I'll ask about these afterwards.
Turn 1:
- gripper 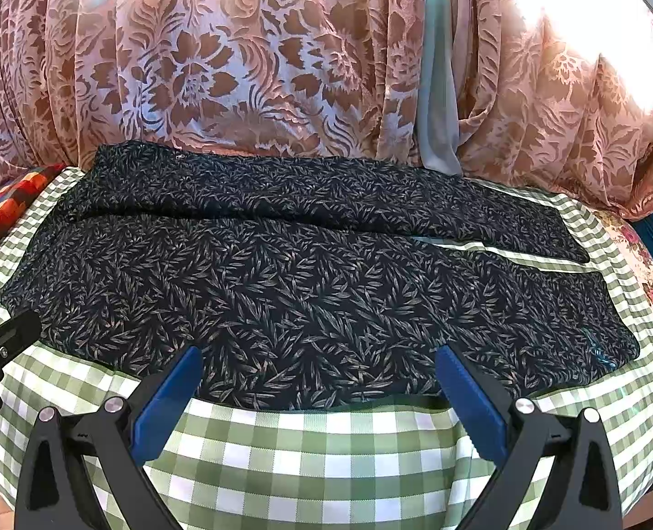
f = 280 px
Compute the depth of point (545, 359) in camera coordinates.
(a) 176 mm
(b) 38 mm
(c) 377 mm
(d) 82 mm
a
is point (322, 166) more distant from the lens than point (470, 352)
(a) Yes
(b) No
a
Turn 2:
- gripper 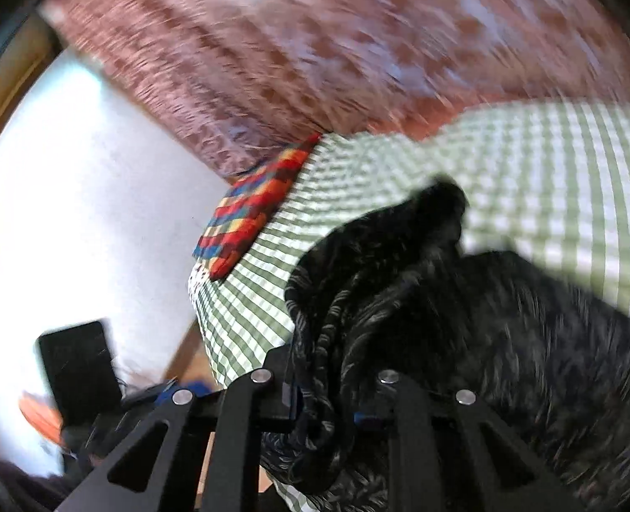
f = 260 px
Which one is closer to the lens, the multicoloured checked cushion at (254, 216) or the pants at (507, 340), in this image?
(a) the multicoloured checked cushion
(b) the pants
b
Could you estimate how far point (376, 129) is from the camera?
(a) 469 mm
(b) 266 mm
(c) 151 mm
a
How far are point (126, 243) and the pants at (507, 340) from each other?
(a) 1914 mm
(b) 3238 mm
a
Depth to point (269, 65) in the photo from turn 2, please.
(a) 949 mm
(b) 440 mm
b
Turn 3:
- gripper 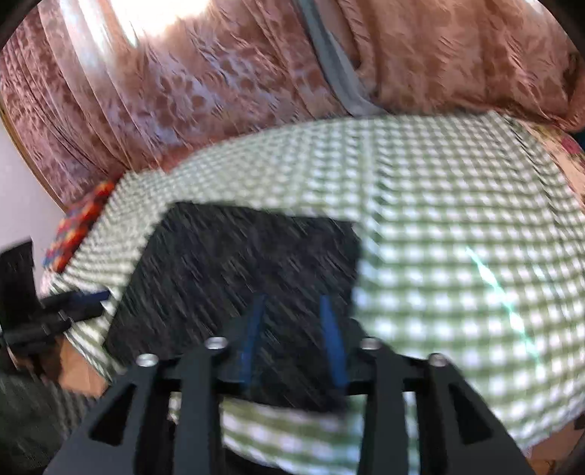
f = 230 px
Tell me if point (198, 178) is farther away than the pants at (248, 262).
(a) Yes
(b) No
a
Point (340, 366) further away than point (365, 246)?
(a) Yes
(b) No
b
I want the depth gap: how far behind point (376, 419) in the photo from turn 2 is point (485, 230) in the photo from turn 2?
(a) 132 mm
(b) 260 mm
a
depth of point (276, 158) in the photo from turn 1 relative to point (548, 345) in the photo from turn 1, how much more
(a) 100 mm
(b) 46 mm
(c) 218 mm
c
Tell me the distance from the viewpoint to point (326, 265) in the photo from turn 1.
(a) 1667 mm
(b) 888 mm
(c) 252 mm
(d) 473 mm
c
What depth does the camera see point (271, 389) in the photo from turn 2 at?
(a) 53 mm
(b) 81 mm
b
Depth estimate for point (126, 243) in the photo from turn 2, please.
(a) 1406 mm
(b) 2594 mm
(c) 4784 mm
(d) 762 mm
a
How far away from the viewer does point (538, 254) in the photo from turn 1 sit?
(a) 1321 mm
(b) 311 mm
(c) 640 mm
b
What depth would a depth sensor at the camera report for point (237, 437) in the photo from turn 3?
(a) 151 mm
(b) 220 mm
a
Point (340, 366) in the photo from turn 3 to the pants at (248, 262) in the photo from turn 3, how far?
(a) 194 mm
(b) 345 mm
a
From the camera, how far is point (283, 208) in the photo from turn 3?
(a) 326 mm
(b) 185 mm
a
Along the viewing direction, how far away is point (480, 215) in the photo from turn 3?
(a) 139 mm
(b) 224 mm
b
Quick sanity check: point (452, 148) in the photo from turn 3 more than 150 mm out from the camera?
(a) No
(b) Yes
b
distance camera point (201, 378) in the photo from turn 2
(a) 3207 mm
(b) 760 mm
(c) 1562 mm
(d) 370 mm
c
